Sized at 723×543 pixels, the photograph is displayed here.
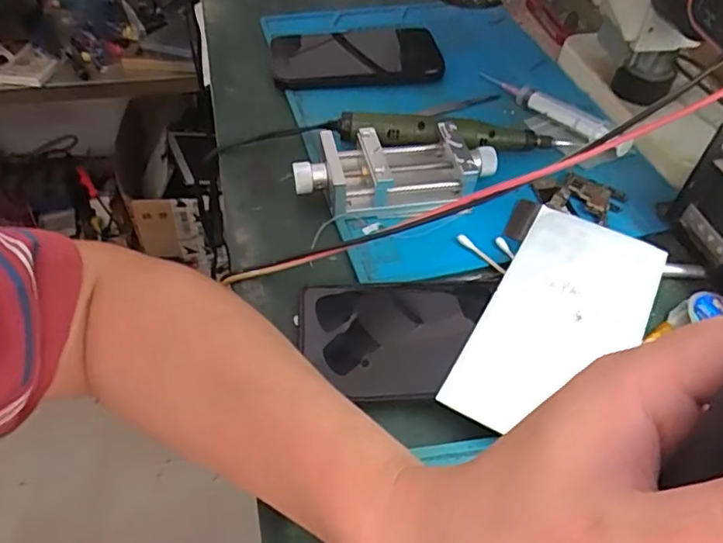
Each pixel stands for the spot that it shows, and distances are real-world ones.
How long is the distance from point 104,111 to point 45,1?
1.338 feet

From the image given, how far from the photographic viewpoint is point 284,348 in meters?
0.26

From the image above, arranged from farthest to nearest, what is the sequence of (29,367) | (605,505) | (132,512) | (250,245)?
1. (132,512)
2. (250,245)
3. (29,367)
4. (605,505)

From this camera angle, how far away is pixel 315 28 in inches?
22.32

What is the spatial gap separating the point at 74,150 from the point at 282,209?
1.29m

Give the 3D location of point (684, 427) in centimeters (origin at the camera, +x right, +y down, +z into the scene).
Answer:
(8.0, 3.9, 14.5)

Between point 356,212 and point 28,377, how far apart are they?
213 mm

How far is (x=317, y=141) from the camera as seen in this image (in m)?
0.44

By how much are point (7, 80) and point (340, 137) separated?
689mm

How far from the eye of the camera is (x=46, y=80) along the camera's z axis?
34.47 inches

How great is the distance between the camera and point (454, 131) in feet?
1.36

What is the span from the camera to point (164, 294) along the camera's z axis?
11.00 inches

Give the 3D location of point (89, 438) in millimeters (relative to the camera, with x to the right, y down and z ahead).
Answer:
(-492, 303, 1063)

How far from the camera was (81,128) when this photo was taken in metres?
1.39

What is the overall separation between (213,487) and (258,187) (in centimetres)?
75.6

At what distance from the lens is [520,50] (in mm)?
553

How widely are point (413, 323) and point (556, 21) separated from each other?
329 millimetres

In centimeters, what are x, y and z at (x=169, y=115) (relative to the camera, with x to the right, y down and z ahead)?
(-42.8, -34.7, 131.1)

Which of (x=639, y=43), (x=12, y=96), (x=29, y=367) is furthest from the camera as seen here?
(x=12, y=96)

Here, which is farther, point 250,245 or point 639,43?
point 639,43

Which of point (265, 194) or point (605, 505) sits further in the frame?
point (265, 194)

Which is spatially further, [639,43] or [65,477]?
[65,477]

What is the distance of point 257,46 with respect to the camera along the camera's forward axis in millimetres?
616
